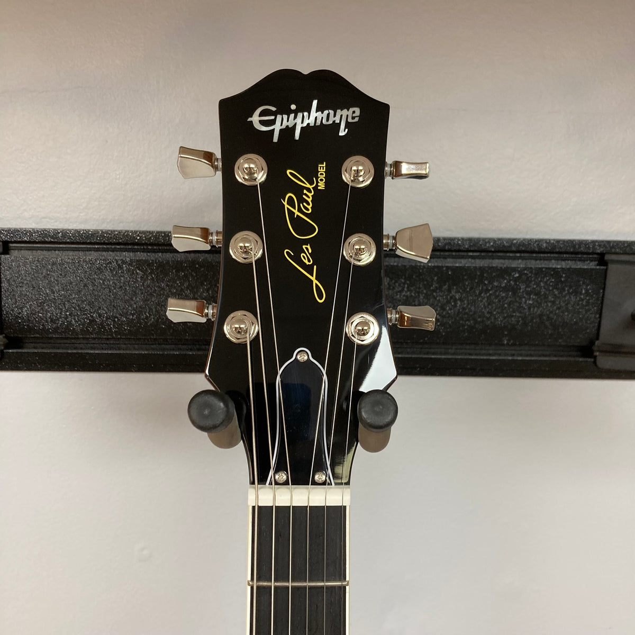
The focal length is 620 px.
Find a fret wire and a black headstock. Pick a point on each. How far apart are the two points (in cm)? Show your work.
Fret wire: at (300, 583), depth ≈ 27.2 cm
Black headstock: at (302, 276), depth ≈ 26.8 cm
Offset across the image ≈ 13.5 cm
Depth offset = 27.2 - 26.8 = 0.4 cm
Distance = √(offset across the image² + depth offset²) = √(13.5² + 0.4²) = 13.5 cm
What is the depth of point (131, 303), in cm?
32.5
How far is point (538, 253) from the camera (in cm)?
32.7
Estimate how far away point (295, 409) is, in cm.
26.9
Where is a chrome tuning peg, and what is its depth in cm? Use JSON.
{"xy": [194, 238], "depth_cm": 26.3}
